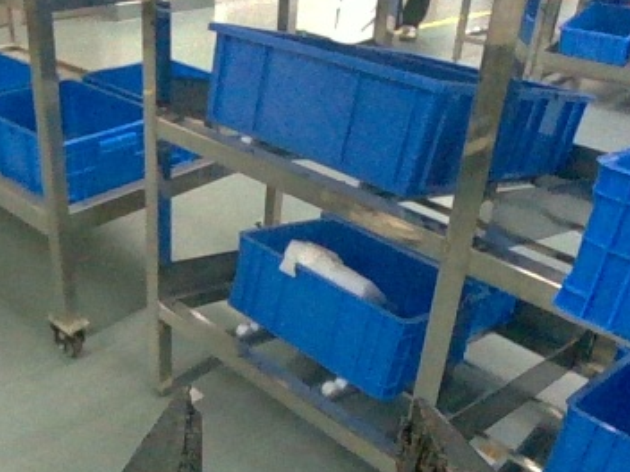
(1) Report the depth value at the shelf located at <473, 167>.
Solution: About 91 centimetres.
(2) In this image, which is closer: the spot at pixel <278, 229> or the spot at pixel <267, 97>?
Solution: The spot at pixel <267, 97>.
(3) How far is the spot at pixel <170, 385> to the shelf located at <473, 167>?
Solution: About 103 centimetres.
